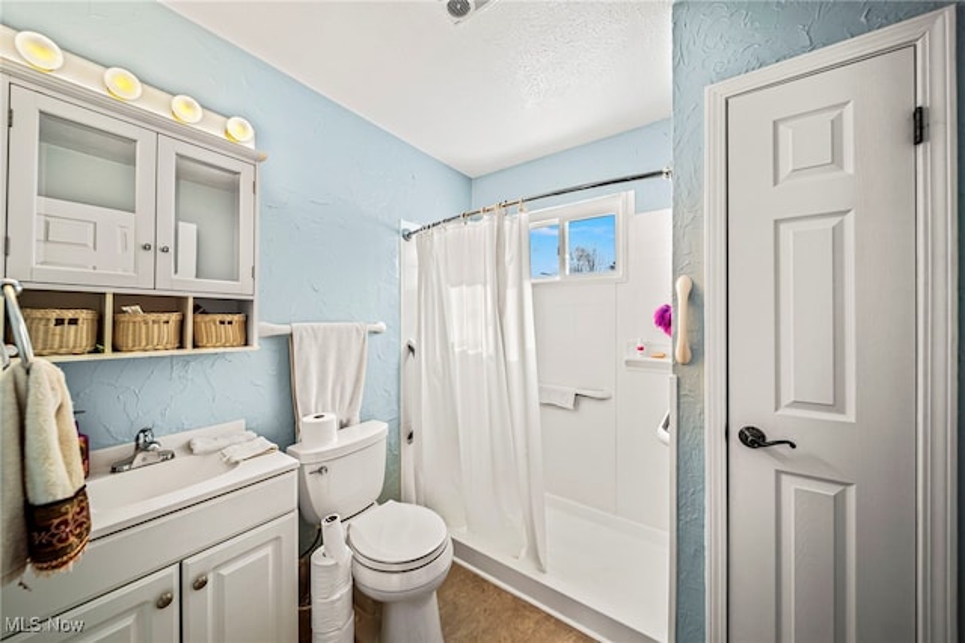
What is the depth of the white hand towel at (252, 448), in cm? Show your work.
Endpoints: (224, 460), (274, 443)
Actual size ≈ 20.1 cm
Size in the image = √((274 - 224)² + (460 - 443)²) = 53 px
Focal length ≈ 350 px
Distance from the camera = focal length × actual size / size in the image = 350 × 20.1 / 53 = 132.7 cm
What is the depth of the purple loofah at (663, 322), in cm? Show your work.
Endpoints: (666, 303), (666, 335)
Actual size ≈ 15.2 cm
Size in the image = 335 - 303 = 32 px
Distance from the camera = focal length × actual size / size in the image = 350 × 15.2 / 32 = 166.2 cm
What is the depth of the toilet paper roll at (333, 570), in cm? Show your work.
Endpoints: (322, 545), (322, 600)
Actual size ≈ 19.6 cm
Size in the image = 600 - 545 = 55 px
Distance from the camera = focal length × actual size / size in the image = 350 × 19.6 / 55 = 124.7 cm
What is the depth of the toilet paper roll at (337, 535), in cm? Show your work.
Endpoints: (330, 514), (339, 562)
Actual size ≈ 18.2 cm
Size in the image = √((339 - 330)² + (562 - 514)²) = 49 px
Distance from the camera = focal length × actual size / size in the image = 350 × 18.2 / 49 = 130.0 cm
